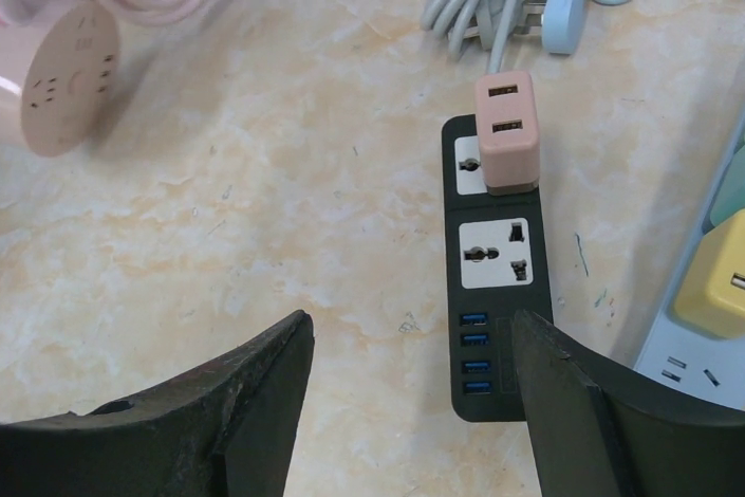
Distance of the light blue power strip at x=706, y=365 from the gripper fingertips?
=> roughly 13.2cm
How far to the left or right of where the gripper is pointing is the black power strip at x=482, y=307?
=> right by 3.0cm
Work out how far the black power strip at x=482, y=307 is from the camera's viewpoint.
=> roughly 21.6cm
